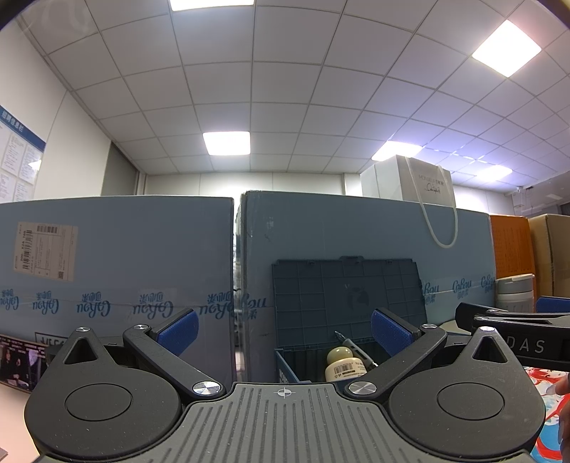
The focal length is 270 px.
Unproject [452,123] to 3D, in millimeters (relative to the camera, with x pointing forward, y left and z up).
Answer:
(2568, -2056, 1525)

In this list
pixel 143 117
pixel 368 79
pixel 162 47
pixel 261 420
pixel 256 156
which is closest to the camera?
pixel 261 420

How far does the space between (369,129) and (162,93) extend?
2402mm

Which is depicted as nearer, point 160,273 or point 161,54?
point 160,273

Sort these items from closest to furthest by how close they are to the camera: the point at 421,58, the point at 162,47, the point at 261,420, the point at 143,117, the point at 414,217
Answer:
the point at 261,420
the point at 414,217
the point at 162,47
the point at 421,58
the point at 143,117

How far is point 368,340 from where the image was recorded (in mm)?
289

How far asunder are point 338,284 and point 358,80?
246.2 cm

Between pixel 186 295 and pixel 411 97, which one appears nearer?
pixel 186 295

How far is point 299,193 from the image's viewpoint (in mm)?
328

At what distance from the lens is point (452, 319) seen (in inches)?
13.99

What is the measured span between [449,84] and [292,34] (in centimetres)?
160.3

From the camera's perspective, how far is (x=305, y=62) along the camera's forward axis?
187.2 centimetres

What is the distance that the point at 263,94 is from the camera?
7.572 feet

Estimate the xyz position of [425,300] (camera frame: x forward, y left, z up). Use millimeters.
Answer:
(346, -203, -79)

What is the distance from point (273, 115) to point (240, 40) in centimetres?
113.8

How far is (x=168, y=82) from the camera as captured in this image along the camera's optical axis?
1952 millimetres

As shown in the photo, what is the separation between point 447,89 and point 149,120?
325.1 cm

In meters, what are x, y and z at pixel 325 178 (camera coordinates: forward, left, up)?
(4.292, -0.651, 1.126)

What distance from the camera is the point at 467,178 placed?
13.510 ft

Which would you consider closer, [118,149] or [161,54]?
[161,54]

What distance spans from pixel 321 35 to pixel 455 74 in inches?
52.83

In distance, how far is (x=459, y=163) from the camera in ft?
11.818

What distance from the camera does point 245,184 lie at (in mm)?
4143
